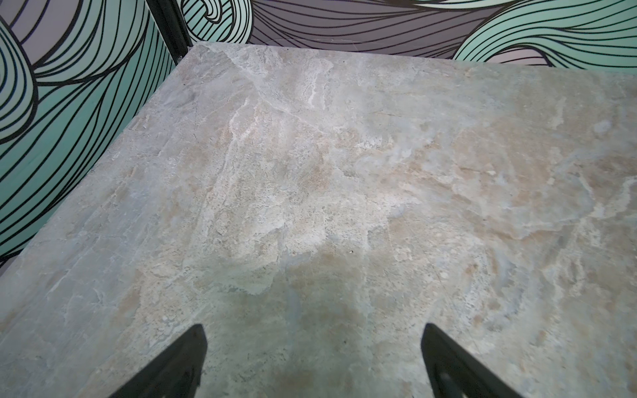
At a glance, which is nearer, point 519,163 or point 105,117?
point 519,163

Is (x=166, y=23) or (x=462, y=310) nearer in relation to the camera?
(x=462, y=310)

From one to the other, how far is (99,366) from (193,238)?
8.6 centimetres

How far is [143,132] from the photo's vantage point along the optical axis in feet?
0.797

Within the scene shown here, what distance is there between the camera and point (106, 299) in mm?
154

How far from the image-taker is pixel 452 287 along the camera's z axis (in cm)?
16.1

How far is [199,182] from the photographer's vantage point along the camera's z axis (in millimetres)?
208

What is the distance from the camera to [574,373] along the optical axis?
13.5cm

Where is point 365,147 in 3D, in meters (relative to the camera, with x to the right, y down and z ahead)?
(0.053, -0.056, 0.235)

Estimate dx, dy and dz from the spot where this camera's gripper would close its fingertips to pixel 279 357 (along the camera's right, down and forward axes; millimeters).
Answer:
(-21, 37, 43)

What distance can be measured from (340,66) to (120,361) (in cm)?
36.5

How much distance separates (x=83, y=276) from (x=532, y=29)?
58.6 centimetres

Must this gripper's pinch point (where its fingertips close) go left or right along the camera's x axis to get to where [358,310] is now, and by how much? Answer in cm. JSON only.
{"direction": "right", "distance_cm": 3.1}

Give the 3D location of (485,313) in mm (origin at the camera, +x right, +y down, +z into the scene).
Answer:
(117, 70, 152)

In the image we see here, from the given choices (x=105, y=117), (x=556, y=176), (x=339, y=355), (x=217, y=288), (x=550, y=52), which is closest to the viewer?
(x=339, y=355)

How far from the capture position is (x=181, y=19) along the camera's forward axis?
14.13 inches

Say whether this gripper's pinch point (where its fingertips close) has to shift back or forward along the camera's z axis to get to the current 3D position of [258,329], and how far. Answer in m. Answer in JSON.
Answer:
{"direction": "forward", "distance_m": 0.051}

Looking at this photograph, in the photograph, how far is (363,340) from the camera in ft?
0.467

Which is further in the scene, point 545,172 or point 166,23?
point 166,23

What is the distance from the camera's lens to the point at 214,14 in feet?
1.164

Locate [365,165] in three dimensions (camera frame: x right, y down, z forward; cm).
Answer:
(5.0, -3.5, 22.1)

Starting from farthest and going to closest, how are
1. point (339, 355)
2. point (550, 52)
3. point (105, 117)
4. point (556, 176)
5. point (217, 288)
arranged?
1. point (550, 52)
2. point (105, 117)
3. point (556, 176)
4. point (217, 288)
5. point (339, 355)

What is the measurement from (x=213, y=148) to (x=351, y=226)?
16.0cm

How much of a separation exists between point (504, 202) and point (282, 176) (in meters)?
0.203

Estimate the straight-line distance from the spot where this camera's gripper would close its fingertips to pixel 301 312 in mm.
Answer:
60

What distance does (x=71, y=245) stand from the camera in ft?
0.571

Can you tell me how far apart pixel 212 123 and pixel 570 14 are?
19.70 inches
